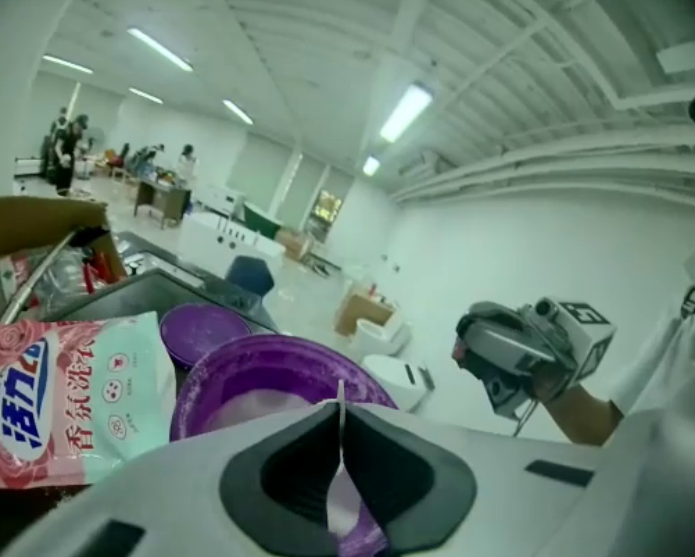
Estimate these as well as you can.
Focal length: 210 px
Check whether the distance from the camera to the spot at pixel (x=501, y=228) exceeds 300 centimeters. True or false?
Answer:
False.
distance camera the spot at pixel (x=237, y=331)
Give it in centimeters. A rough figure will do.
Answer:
It's roughly 36 centimeters from the lens.
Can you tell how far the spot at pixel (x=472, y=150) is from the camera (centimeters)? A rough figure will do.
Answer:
That's 213 centimeters.
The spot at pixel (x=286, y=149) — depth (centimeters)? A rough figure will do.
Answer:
Somewhere near 464 centimeters.
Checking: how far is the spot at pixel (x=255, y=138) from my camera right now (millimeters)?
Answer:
Approximately 4493 millimeters.
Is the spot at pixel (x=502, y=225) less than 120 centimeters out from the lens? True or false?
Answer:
False.
